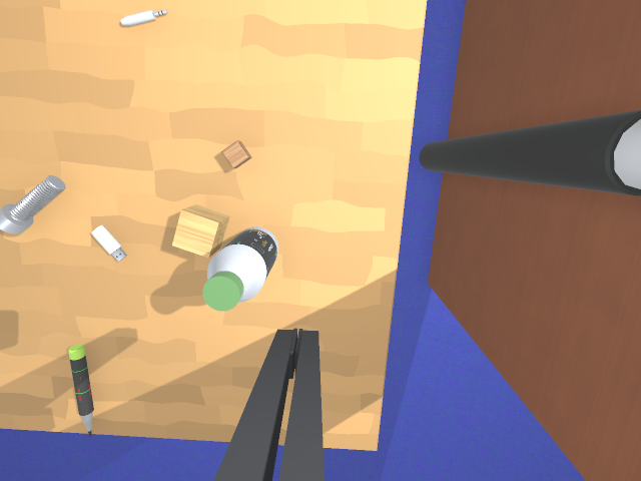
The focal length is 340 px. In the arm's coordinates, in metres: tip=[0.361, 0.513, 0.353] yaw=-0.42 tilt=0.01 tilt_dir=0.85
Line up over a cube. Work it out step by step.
Cube: pixel (200, 230)
Spot straight below the gripper: (317, 222)
Offset right in the picture ~ -0.123 m
Offset up in the picture ~ -0.006 m
Picture right, in the arm's axes = (cos(yaw), sin(yaw)) = (cos(-0.42), sin(-0.42)) = (0.913, -0.408)
Picture up, in the arm's axes = (-sin(yaw), cos(yaw)) = (0.408, 0.913)
Move = offset right * picture right + offset up * picture up = -0.123 * (0.913, -0.408) + (-0.006) * (0.408, 0.913) = (-0.115, 0.045) m
Target = tip + move = (0.361, 0.513) + (-0.115, 0.045) = (0.246, 0.558) m
Length of the move = sqrt((-0.115)**2 + 0.045**2) = 0.123 m
Lined up to begin with (within 0.02 m)? 0.123 >= 0.02, so no
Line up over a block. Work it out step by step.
Block: pixel (236, 154)
Spot straight below the gripper: (317, 222)
Offset right in the picture ~ -0.087 m
Offset up in the picture ~ 0.074 m
Picture right, in the arm's axes = (cos(yaw), sin(yaw)) = (cos(-0.42), sin(-0.42)) = (0.913, -0.408)
Picture up, in the arm's axes = (-sin(yaw), cos(yaw)) = (0.408, 0.913)
Move = offset right * picture right + offset up * picture up = -0.087 * (0.913, -0.408) + 0.074 * (0.408, 0.913) = (-0.049, 0.103) m
Target = tip + move = (0.361, 0.513) + (-0.049, 0.103) = (0.312, 0.616) m
Length of the move = sqrt((-0.049)**2 + 0.103**2) = 0.114 m
Lined up to begin with (within 0.02 m)? 0.114 >= 0.02, so no
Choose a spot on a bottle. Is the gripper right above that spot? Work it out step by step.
Bottle: pixel (240, 269)
Spot straight below the gripper: (317, 222)
Offset right in the picture ~ -0.061 m
Offset up in the picture ~ -0.021 m
Picture right, in the arm's axes = (cos(yaw), sin(yaw)) = (cos(-0.42), sin(-0.42)) = (0.913, -0.408)
Picture up, in the arm's axes = (-sin(yaw), cos(yaw)) = (0.408, 0.913)
Move = offset right * picture right + offset up * picture up = -0.061 * (0.913, -0.408) + (-0.021) * (0.408, 0.913) = (-0.064, 0.006) m
Target = tip + move = (0.361, 0.513) + (-0.064, 0.006) = (0.297, 0.519) m
Length of the move = sqrt((-0.064)**2 + 0.006**2) = 0.064 m
Lined up (within 0.02 m)? 0.064 >= 0.02, so no
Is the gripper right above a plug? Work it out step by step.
Plug: pixel (141, 17)
Spot straight below the gripper: (317, 222)
Offset right in the picture ~ -0.183 m
Offset up in the picture ~ 0.206 m
Picture right, in the arm's axes = (cos(yaw), sin(yaw)) = (cos(-0.42), sin(-0.42)) = (0.913, -0.408)
Picture up, in the arm's axes = (-sin(yaw), cos(yaw)) = (0.408, 0.913)
Move = offset right * picture right + offset up * picture up = -0.183 * (0.913, -0.408) + 0.206 * (0.408, 0.913) = (-0.083, 0.263) m
Target = tip + move = (0.361, 0.513) + (-0.083, 0.263) = (0.278, 0.776) m
Length of the move = sqrt((-0.083)**2 + 0.263**2) = 0.276 m
Lined up (within 0.02 m)? 0.276 >= 0.02, so no
